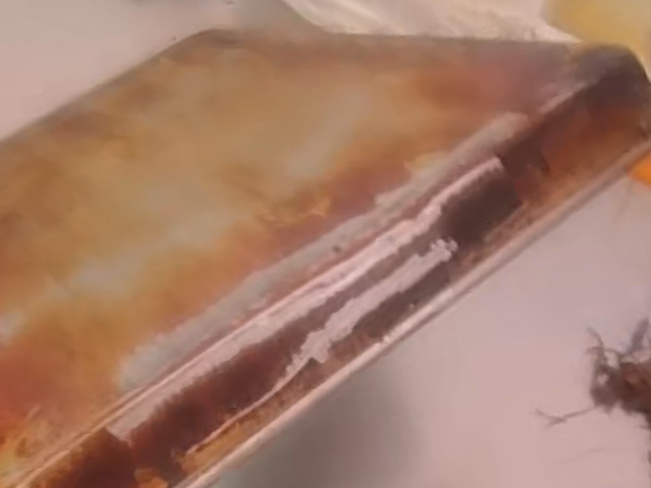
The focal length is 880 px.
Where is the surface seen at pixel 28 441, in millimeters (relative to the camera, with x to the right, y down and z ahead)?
(-113, 74, 337)

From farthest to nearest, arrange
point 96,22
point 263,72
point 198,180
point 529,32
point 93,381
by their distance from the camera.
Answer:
point 96,22 > point 529,32 > point 263,72 > point 198,180 > point 93,381

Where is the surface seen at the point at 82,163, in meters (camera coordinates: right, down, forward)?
(-0.180, -0.060, 0.639)

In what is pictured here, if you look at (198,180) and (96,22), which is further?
(96,22)

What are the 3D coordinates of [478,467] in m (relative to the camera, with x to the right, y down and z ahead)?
(0.178, 0.261, 1.062)

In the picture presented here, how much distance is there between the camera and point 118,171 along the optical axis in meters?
0.58

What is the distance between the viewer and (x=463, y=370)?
105.7 centimetres

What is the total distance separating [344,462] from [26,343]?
81.3cm

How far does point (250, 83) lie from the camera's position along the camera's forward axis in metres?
0.63

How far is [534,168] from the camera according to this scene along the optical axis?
0.41 m

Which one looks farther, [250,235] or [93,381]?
[250,235]

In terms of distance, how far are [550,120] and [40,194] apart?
0.37 m

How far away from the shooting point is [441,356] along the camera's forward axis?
3.518 feet

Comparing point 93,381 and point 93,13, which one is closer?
point 93,381

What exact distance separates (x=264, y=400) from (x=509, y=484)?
0.74m

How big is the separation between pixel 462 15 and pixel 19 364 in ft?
1.99

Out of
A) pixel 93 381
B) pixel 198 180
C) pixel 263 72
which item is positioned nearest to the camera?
pixel 93 381

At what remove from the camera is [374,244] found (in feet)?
1.24

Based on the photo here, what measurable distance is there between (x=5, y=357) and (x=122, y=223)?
111 mm

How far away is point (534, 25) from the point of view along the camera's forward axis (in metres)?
0.87

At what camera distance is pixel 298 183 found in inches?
17.56

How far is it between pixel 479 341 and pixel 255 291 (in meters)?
0.70

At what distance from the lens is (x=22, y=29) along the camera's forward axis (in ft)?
3.44
